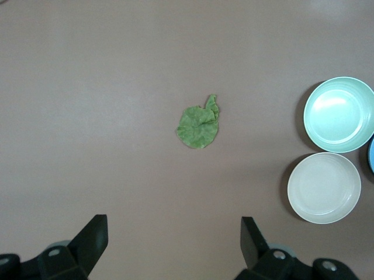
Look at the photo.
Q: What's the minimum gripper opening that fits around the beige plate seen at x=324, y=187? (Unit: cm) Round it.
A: About 20 cm across.
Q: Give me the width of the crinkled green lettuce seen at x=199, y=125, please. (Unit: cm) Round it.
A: It's about 10 cm across.
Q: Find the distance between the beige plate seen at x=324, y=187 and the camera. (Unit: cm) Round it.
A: 62 cm from the camera.
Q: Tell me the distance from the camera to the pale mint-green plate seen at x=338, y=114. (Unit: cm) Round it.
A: It's about 61 cm away.
